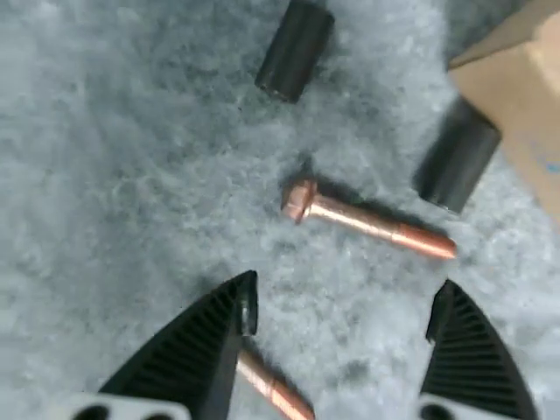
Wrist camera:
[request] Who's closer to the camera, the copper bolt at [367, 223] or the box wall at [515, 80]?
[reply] the box wall
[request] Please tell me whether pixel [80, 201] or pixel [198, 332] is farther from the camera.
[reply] pixel [80, 201]
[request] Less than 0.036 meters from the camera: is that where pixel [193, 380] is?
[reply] no
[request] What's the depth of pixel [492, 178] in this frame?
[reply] 0.164 meters
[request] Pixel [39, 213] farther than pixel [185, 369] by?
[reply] 0.077 meters
